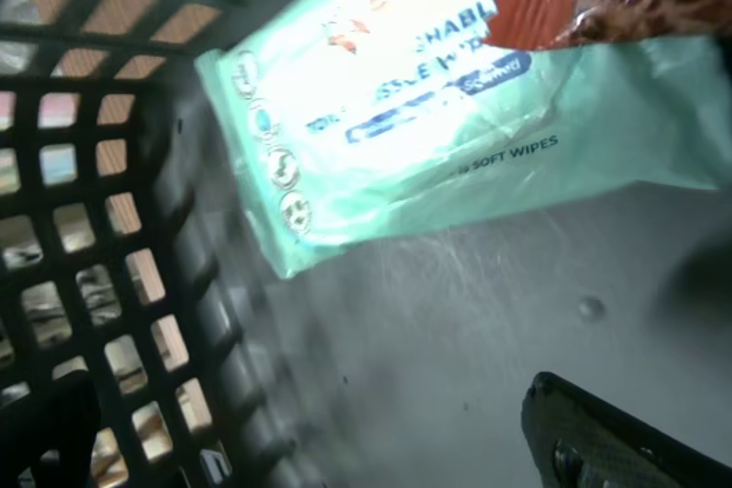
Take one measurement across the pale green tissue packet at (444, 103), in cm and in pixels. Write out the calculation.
Physical size ≈ 13.1 cm
Edge pixels: (228, 148), (715, 48)
Apparent size = √((715 − 228)² + (148 − 48)²) = 497 px
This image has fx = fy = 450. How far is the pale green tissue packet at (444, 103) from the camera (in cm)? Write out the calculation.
Distance = focal length × physical size ÷ apparent size = 450 × 13.1 ÷ 497 = 11.9 cm
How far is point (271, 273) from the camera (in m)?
0.197
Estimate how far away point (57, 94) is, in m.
0.170
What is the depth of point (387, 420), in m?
0.177
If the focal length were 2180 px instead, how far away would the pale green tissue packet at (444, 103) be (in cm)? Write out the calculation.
Distance = focal length × physical size ÷ apparent size = 2180 × 13.1 ÷ 497 = 57.5 cm
